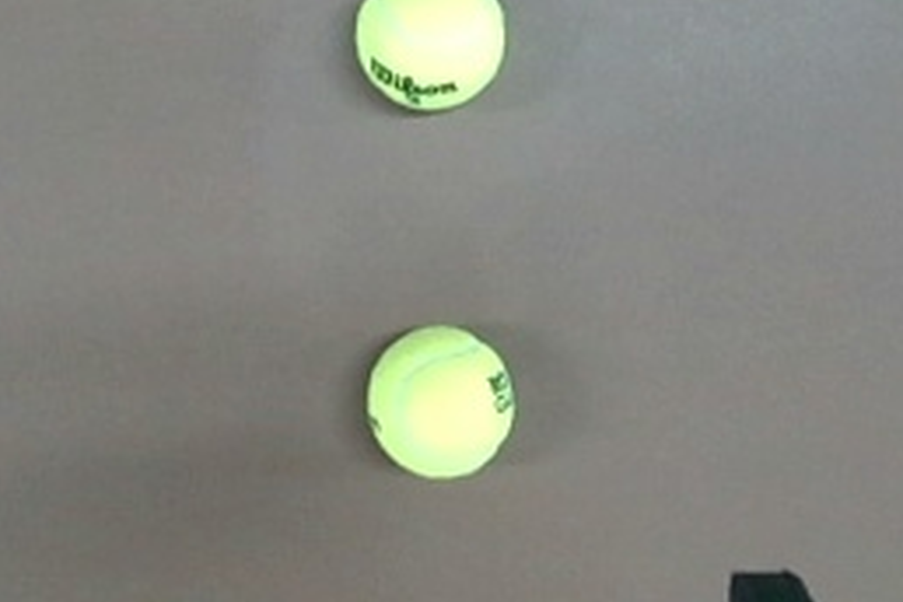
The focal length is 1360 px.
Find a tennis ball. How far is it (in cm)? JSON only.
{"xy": [439, 397], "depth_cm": 60.1}
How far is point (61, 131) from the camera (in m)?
0.660
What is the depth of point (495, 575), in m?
0.656
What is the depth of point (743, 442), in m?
0.656
